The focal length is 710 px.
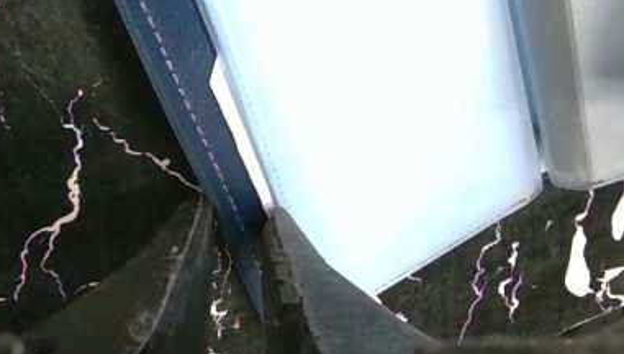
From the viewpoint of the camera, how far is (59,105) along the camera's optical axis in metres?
0.136

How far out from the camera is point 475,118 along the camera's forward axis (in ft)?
0.534

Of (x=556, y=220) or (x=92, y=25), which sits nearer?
(x=92, y=25)

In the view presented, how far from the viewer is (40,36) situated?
0.422 feet

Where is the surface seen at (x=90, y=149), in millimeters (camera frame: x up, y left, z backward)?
(6, 46, -142)

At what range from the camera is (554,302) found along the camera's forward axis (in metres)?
0.221

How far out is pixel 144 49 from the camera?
0.391 ft

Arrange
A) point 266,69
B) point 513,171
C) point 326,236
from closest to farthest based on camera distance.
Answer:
1. point 266,69
2. point 326,236
3. point 513,171

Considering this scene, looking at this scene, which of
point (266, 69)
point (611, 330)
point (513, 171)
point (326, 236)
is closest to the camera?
point (266, 69)

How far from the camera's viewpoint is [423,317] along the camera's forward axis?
0.202 m

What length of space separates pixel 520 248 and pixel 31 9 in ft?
0.474

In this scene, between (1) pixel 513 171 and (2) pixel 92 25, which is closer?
(2) pixel 92 25

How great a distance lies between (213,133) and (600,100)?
0.092 m

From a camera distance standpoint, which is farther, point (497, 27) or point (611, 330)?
point (611, 330)

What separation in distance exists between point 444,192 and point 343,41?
0.048m

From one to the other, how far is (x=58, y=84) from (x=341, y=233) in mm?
67

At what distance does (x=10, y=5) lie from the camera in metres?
0.124

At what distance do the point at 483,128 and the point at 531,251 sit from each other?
57 mm

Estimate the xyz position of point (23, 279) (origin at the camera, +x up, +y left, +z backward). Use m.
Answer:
(-0.022, 0.062, -0.148)

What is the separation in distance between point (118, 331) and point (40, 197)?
0.233 feet

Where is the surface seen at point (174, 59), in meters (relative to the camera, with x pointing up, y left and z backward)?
(0.020, 0.024, -0.120)

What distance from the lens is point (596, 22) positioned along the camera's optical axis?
0.519 ft

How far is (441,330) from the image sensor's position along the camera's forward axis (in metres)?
0.207
